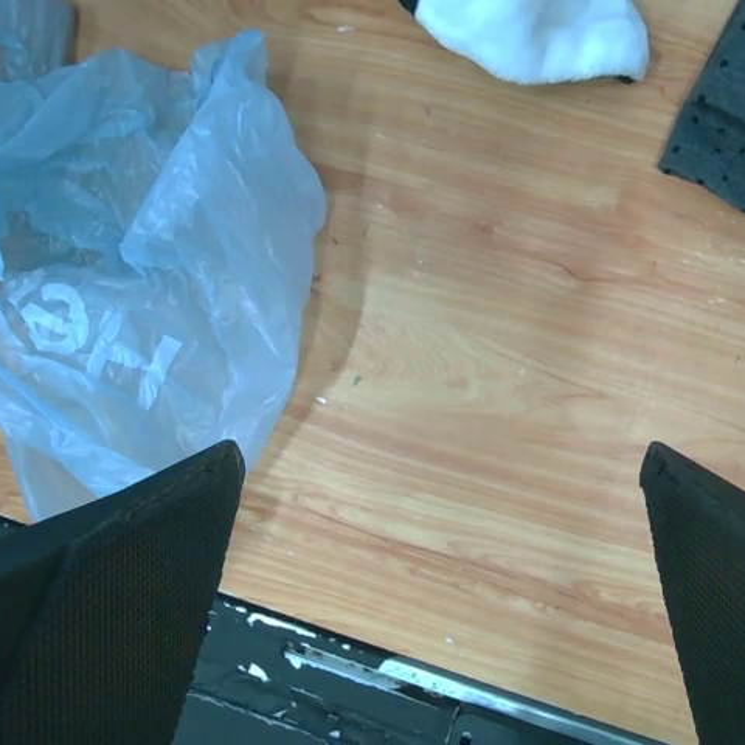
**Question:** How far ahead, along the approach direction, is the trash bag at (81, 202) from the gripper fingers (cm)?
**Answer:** 23.8 cm

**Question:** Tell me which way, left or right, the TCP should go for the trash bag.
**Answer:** left

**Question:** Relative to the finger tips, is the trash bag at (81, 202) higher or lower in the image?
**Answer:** higher

